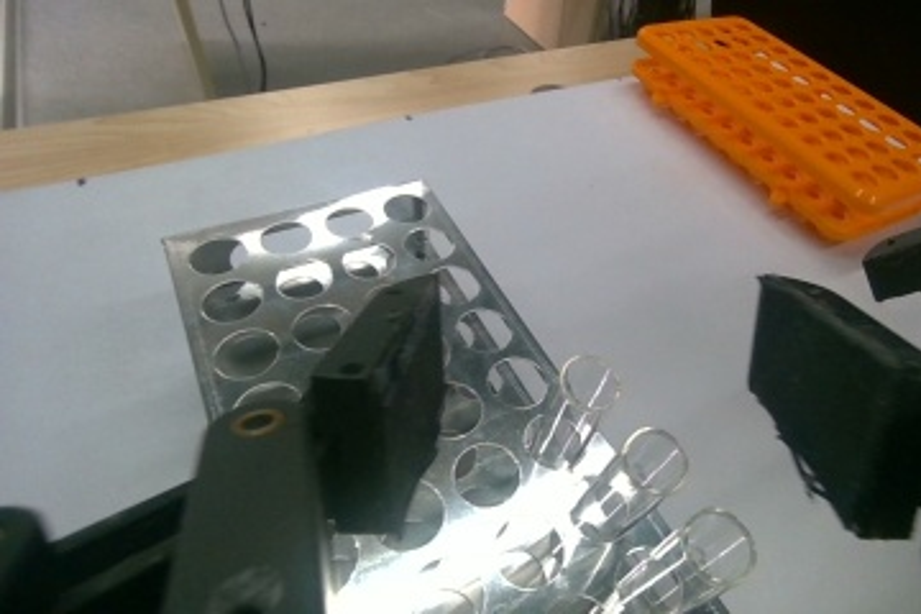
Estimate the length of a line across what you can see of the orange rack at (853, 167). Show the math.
Real size ≈ 24.5 cm
Edges: (640, 37), (920, 211)
Size in the image = √((920 - 640)² + (211 - 37)²) = 330 px
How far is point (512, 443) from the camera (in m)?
0.16
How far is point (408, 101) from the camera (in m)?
0.46
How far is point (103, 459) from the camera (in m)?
0.21
